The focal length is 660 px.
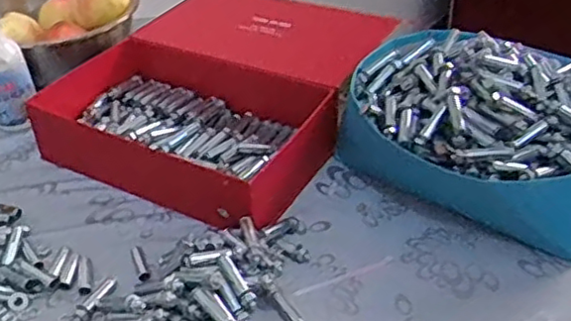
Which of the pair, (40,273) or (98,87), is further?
(98,87)

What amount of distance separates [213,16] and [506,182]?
0.49 meters

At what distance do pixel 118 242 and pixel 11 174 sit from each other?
0.19 meters

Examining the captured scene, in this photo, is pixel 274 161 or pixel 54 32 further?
pixel 54 32

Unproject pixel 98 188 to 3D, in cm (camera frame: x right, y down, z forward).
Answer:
(-20.6, 3.1, 72.9)

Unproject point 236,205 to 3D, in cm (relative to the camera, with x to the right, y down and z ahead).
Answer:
(-4.7, 4.3, 63.4)

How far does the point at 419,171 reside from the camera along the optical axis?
2.089ft

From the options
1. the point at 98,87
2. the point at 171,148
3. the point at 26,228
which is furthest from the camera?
the point at 98,87

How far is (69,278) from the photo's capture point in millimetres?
612

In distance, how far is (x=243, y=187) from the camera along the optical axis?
2.016ft

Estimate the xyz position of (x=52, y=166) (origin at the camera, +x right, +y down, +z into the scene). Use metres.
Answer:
(-0.268, 0.008, 0.761)

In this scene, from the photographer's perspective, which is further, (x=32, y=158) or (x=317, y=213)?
(x=32, y=158)

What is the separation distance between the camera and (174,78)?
0.84 m

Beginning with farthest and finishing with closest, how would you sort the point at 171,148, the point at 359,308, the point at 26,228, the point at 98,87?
the point at 98,87, the point at 171,148, the point at 26,228, the point at 359,308

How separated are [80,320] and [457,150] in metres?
0.37

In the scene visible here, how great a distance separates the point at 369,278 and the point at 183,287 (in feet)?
0.56

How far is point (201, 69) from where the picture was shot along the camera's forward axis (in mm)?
808

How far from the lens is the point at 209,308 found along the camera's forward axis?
55.3 cm

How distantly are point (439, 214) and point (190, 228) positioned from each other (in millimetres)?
254

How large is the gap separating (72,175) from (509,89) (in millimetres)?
475

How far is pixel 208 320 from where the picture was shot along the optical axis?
1.812 feet

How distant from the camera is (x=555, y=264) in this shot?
0.62m

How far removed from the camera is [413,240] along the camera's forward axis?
2.133 feet
